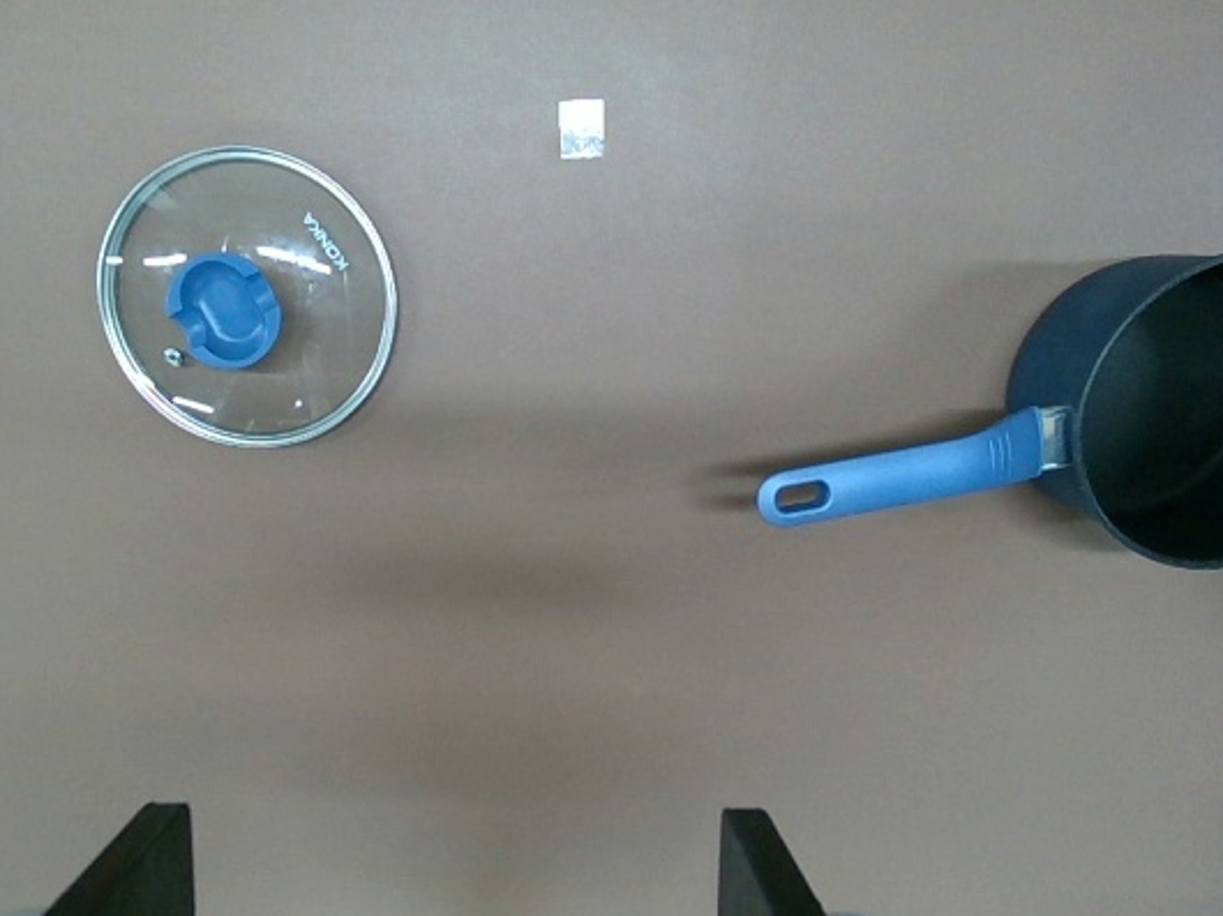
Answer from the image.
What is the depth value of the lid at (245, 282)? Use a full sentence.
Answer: In camera coordinates, the lid at (245, 282) has a depth of 47.0 cm.
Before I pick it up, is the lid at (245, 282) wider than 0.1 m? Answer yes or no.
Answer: Yes.
